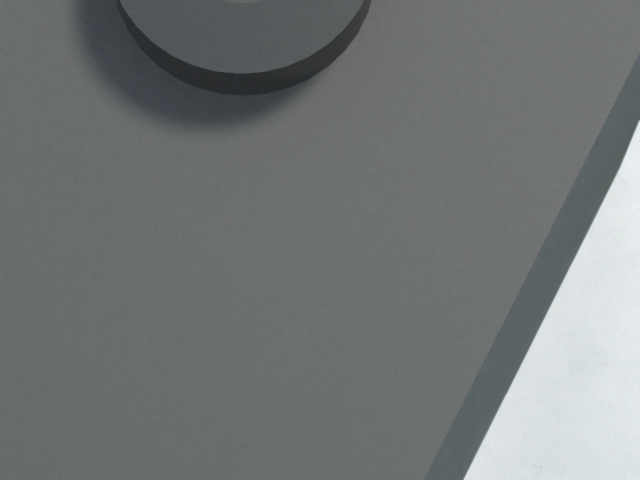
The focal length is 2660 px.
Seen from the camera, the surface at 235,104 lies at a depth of 70 cm.
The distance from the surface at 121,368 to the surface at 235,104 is 8 cm.
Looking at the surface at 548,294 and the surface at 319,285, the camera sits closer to the surface at 319,285.
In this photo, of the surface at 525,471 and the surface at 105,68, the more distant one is the surface at 525,471.
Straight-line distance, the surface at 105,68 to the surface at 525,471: 42 cm.
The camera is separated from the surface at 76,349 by 68 cm.
